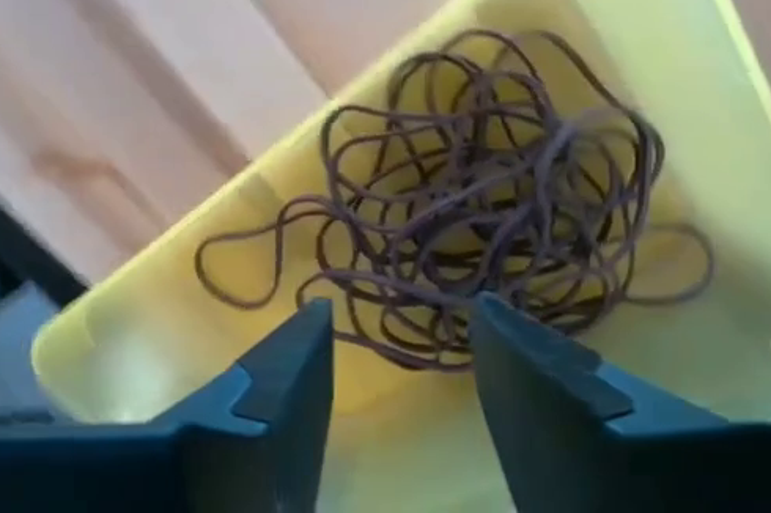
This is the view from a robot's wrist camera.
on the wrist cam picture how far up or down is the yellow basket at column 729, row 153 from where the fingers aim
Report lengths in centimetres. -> Estimate: 2.6 cm up.
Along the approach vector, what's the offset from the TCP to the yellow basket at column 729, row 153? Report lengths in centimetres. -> Something like 4.9 cm.
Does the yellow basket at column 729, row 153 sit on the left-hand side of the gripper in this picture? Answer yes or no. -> No.
